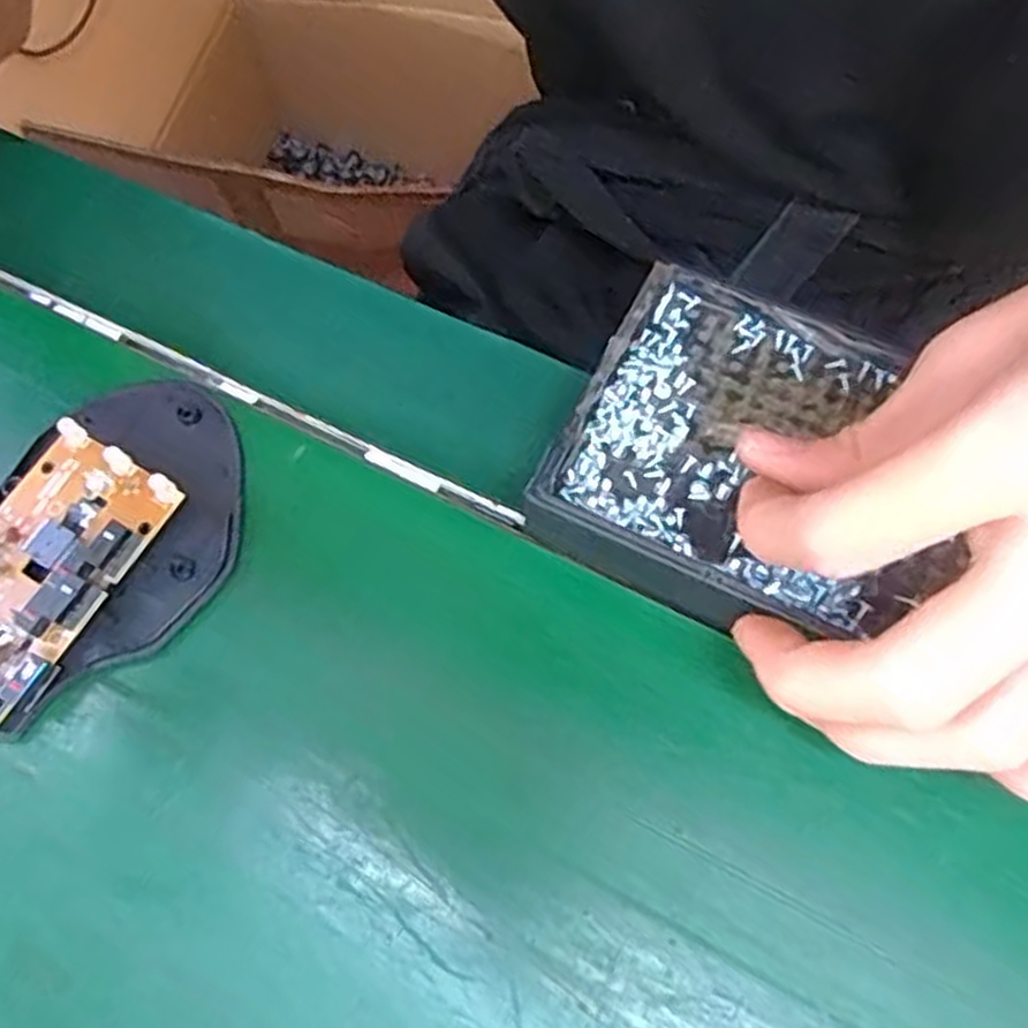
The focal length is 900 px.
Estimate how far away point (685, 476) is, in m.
0.24
